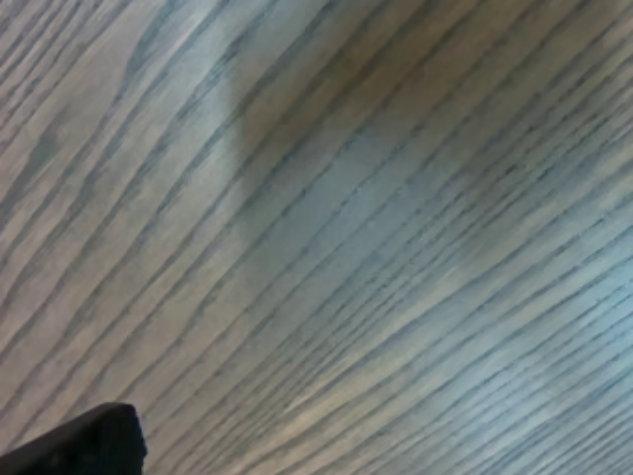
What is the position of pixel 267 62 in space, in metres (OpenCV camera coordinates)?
(-0.013, -0.050, 0.177)

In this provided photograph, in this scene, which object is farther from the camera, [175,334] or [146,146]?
[175,334]

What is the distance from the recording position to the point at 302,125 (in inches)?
7.22

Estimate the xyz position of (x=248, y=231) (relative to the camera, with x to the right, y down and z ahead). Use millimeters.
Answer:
(-21, -2, 200)

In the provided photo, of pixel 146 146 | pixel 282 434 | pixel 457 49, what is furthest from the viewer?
pixel 282 434

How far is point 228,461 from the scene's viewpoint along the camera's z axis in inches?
9.54

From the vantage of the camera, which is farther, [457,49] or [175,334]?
[175,334]

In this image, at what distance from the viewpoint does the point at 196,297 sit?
21.3cm

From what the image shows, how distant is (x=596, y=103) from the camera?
16.8 cm

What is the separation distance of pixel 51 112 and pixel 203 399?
0.360 feet

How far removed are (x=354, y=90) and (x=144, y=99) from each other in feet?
0.203

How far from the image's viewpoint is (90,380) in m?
0.233

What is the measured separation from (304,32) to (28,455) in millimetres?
128

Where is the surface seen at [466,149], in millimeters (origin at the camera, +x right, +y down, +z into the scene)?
(46, -27, 179)

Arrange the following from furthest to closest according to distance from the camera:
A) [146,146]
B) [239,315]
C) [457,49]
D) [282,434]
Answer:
[282,434] > [239,315] > [146,146] > [457,49]

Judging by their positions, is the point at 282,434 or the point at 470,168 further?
the point at 282,434

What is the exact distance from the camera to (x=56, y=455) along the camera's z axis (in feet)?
0.271

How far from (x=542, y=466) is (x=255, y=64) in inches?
7.14

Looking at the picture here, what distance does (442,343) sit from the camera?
0.686 feet

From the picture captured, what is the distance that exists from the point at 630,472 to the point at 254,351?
15.4 cm

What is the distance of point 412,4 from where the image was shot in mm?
165

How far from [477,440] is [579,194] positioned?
0.104 m

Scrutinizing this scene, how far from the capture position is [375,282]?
0.202 m
